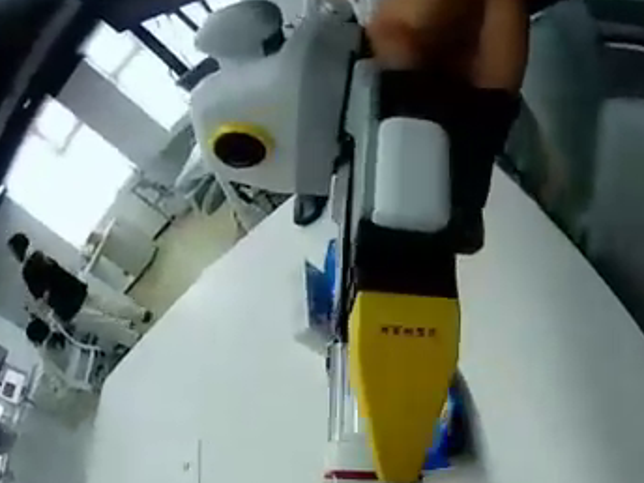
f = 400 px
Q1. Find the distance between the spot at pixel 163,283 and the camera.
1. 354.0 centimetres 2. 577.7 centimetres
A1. 1

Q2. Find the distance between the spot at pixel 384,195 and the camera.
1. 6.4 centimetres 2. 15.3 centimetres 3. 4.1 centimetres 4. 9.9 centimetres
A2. 4

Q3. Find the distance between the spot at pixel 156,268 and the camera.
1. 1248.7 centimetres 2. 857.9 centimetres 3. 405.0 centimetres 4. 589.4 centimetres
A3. 3

